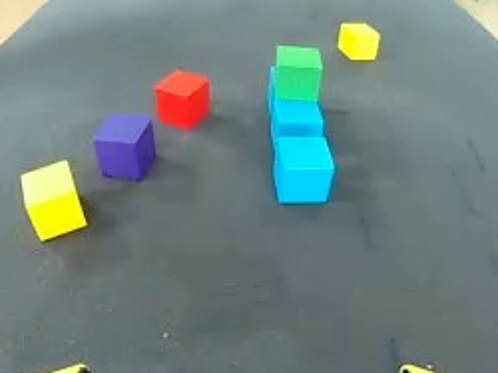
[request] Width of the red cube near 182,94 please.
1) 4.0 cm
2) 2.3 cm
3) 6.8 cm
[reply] 1)
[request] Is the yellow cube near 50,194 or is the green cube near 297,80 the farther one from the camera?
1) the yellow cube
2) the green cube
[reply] 2)
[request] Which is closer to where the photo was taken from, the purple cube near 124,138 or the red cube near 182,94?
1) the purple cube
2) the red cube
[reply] 1)
